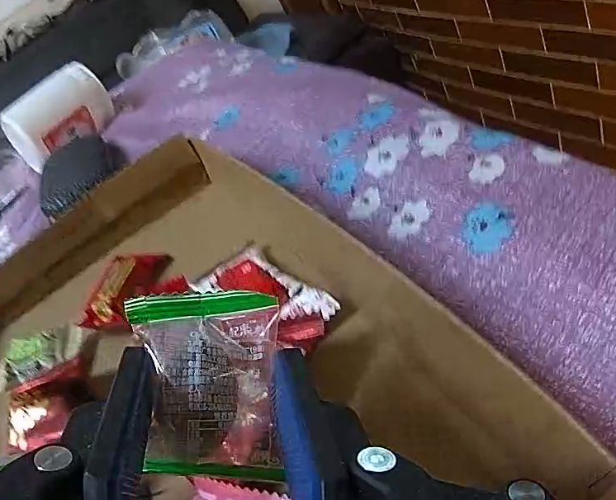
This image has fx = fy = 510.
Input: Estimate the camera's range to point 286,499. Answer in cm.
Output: 13.6 cm
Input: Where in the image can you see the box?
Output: 422,321
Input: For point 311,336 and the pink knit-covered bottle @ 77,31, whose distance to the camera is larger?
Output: Can't see any pink knit-covered bottle
